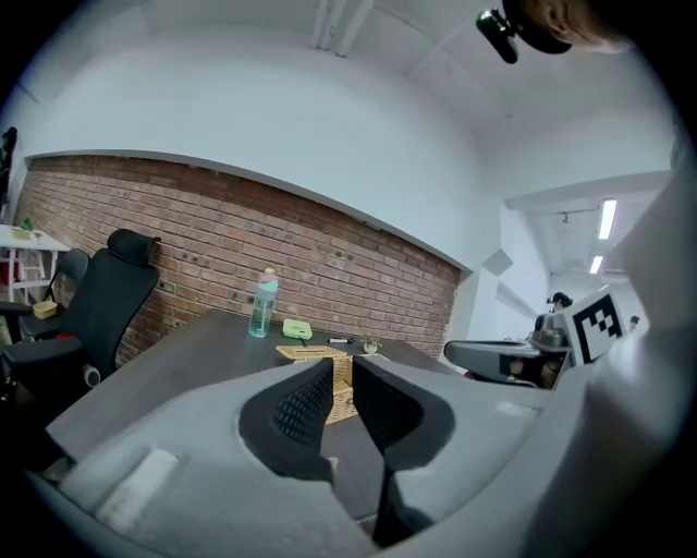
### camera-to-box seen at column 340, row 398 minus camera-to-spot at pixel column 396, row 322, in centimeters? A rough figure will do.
-81

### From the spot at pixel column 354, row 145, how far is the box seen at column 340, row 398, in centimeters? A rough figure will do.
110

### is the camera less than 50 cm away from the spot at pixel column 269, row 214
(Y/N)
N

